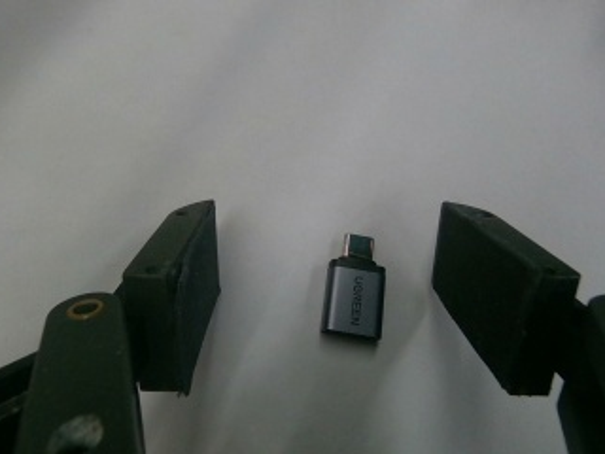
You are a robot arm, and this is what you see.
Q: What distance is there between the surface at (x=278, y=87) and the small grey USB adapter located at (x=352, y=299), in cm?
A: 7.2
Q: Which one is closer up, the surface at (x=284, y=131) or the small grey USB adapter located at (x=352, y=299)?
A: small grey USB adapter located at (x=352, y=299)
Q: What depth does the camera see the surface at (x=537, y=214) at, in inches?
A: 4.9
